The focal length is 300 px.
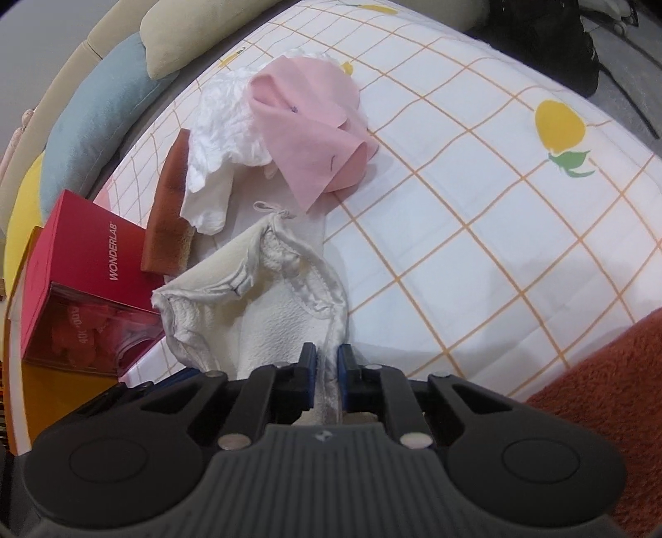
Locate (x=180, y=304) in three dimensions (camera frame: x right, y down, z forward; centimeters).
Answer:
(-7.6, 1.3, 14.9)

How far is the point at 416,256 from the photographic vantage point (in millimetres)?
170

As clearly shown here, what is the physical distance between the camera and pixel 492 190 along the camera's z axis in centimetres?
15.9

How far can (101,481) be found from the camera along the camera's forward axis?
0.119ft

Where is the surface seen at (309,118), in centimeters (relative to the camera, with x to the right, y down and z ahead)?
(-1.0, -9.3, 16.4)

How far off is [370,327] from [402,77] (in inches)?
7.80

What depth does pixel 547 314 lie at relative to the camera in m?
0.13

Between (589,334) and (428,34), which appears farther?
(428,34)

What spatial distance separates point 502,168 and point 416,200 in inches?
2.34

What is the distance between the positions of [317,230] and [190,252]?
0.11 m

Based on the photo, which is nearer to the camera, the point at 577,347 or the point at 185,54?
the point at 577,347

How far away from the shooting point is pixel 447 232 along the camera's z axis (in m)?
0.17

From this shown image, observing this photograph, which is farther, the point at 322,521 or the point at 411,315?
the point at 411,315

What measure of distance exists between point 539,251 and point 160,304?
20.4 cm

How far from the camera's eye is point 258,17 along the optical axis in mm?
384

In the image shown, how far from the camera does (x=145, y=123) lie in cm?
45.7

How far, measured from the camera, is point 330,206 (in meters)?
0.20

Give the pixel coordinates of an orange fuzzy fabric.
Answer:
(599, 392)
